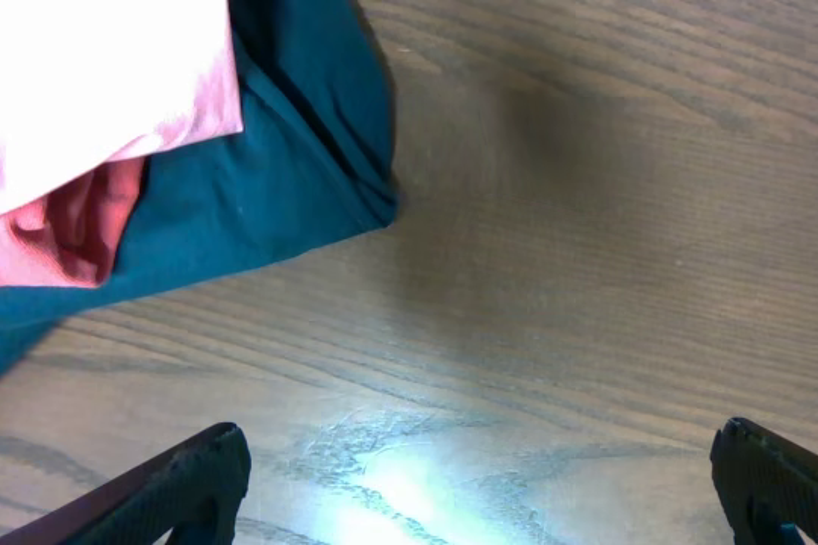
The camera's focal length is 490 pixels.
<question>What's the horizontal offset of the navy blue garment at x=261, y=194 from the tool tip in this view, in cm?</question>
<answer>9.5 centimetres to the left</answer>
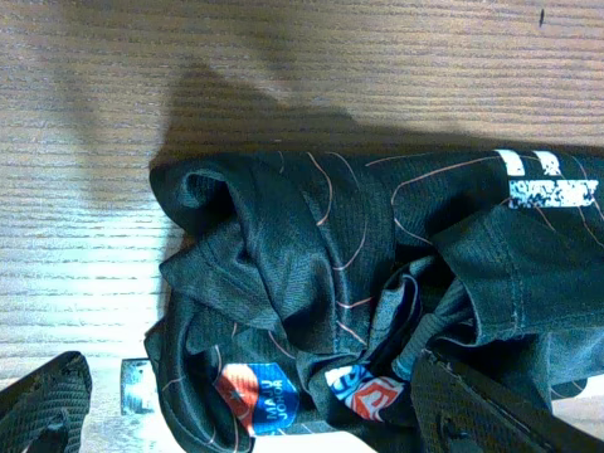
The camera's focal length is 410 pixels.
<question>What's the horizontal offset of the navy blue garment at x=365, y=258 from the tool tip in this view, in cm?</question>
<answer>3.8 centimetres to the right</answer>
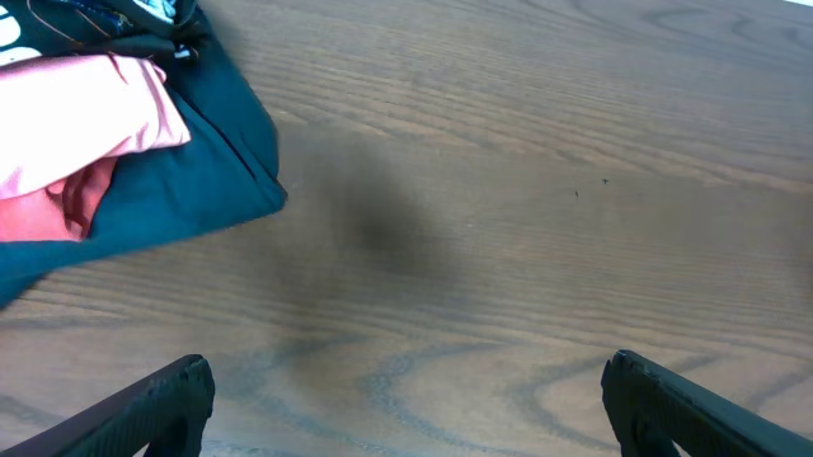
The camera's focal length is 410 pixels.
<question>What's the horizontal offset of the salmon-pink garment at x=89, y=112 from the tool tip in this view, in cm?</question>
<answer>17.1 centimetres to the left</answer>
